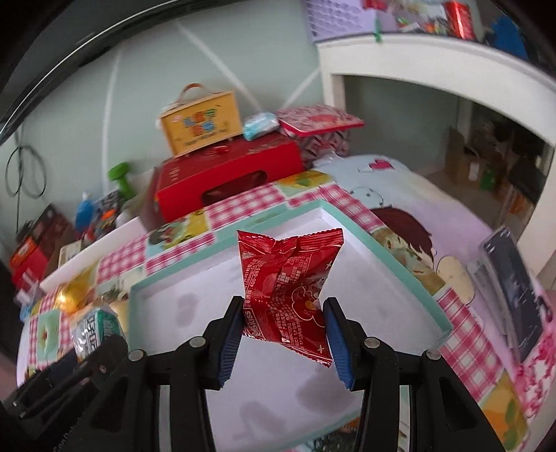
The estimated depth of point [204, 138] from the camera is 514 millimeters.
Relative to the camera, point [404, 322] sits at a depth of 164 millimeters.
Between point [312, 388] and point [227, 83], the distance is 709 millimeters.
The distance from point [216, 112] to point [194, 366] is 565 millimeters.
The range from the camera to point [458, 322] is 143 millimeters.
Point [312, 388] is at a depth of 141 millimeters.
